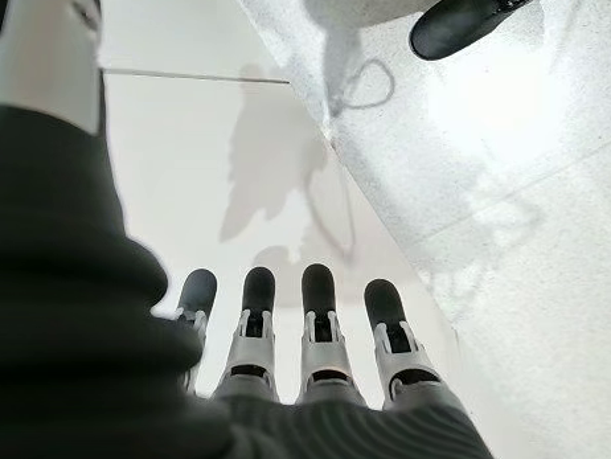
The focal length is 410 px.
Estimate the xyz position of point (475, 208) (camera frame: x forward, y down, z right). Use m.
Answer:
(0.606, -0.031, 0.235)

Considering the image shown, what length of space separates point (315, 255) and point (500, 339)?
1.545ft

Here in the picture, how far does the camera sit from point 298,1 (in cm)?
55.4

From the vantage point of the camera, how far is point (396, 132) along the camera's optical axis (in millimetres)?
589

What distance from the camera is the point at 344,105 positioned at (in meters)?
0.586

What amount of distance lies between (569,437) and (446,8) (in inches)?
25.01

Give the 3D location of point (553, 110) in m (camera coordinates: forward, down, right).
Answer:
(0.551, -0.152, 0.309)

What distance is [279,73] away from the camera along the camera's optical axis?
1.641ft

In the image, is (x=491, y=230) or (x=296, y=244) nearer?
(x=296, y=244)

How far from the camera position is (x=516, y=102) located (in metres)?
0.554

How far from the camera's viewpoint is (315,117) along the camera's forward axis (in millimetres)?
601

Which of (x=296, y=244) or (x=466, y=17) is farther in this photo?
(x=466, y=17)

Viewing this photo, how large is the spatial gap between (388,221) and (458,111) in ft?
0.583

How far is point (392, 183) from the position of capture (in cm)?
61.3

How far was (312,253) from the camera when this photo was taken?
11.87 inches

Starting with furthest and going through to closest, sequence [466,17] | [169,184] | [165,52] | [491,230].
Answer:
1. [491,230]
2. [466,17]
3. [165,52]
4. [169,184]

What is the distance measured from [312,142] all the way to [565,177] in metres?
0.347

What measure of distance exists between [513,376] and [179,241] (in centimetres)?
64.5

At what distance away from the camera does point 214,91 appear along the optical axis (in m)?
0.305

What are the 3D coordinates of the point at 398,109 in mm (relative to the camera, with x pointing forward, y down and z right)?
(579, -167, 128)

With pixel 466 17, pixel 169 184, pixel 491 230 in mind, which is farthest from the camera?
pixel 491 230

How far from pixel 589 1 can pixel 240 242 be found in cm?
53.7

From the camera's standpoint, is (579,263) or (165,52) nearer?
(165,52)
